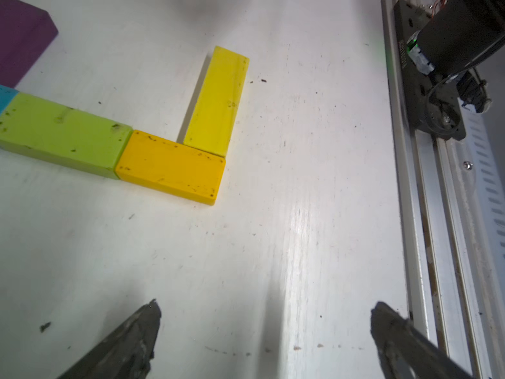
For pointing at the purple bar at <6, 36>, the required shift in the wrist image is up.
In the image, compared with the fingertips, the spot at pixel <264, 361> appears lower.
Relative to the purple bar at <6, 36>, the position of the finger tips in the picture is lower.
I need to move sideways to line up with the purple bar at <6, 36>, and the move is 15.8 cm left.
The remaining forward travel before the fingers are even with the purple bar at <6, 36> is 9.6 cm.
